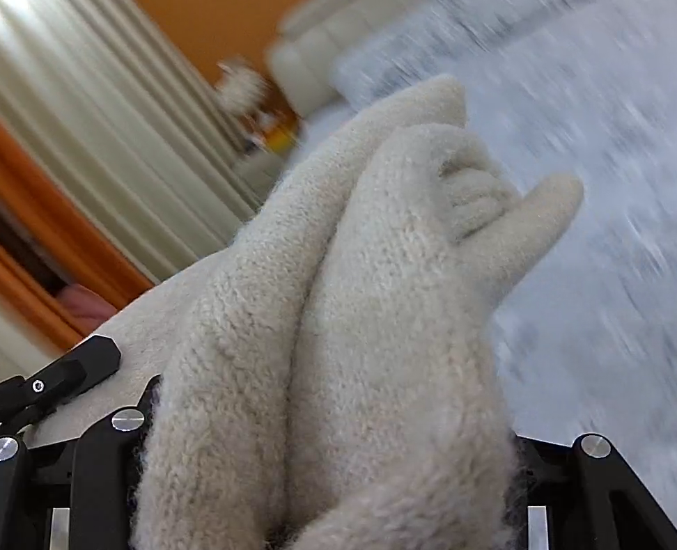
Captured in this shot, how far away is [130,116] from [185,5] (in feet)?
2.688

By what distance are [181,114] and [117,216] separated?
0.807m

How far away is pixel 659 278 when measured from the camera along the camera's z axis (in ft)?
1.354

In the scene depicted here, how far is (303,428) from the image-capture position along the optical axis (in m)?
0.080

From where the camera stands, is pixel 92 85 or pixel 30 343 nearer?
pixel 30 343

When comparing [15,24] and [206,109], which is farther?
[206,109]

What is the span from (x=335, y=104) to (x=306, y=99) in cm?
14.9

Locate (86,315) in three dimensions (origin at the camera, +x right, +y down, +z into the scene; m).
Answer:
(-0.931, 0.172, 1.419)

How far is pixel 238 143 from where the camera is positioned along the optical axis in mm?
2454

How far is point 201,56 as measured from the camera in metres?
2.204

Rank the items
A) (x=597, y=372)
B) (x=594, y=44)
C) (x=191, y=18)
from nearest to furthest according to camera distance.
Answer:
(x=597, y=372) < (x=594, y=44) < (x=191, y=18)

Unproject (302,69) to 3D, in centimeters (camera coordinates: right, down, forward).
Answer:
(-15.6, -96.4, 187.0)

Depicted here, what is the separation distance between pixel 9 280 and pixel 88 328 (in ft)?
1.271

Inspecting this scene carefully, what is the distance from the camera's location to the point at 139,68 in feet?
6.226

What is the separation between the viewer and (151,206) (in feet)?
5.690

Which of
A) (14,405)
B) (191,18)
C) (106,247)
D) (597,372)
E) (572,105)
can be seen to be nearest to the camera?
(14,405)

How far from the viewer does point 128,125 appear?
173.5 cm

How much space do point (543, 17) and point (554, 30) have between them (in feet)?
0.554

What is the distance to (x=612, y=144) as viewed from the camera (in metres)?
0.611

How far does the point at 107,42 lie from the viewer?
173.9 centimetres

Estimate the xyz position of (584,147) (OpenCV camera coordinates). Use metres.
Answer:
(0.443, -0.213, 0.658)

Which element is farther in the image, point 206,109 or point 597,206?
point 206,109

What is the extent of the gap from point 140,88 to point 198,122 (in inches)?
15.80
